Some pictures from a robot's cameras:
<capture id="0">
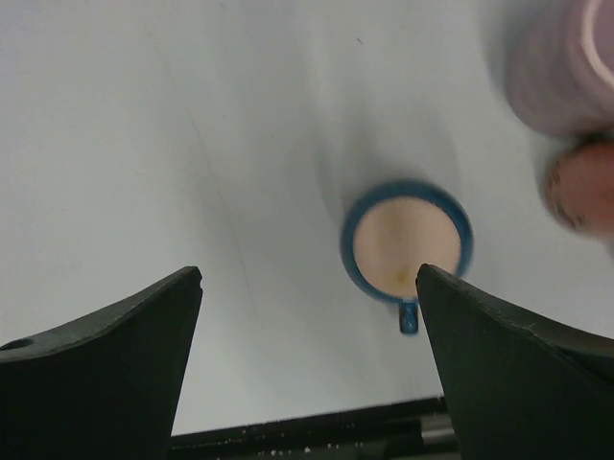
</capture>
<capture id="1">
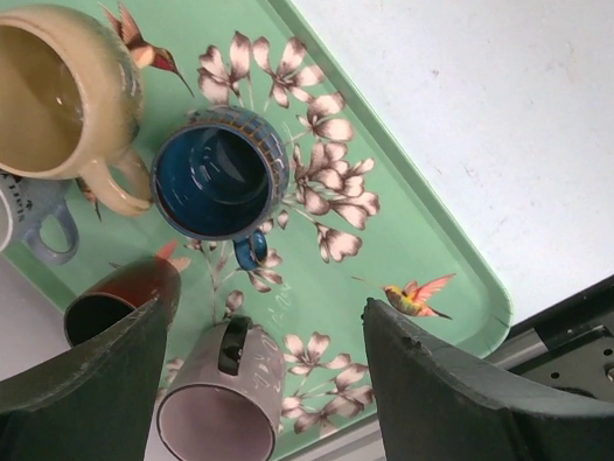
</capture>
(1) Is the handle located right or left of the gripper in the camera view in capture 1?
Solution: Left
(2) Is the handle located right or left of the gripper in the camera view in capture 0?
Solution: Right
